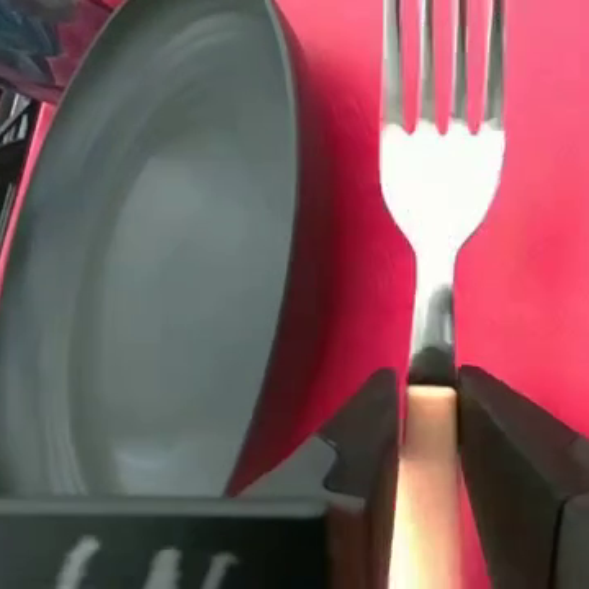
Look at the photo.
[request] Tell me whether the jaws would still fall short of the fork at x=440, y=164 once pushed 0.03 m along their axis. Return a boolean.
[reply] false
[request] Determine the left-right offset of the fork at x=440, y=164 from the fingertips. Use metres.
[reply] right: 0.003
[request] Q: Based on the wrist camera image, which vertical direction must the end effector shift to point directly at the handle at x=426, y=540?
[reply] down
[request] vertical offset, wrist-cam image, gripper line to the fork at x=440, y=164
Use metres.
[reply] up: 0.043
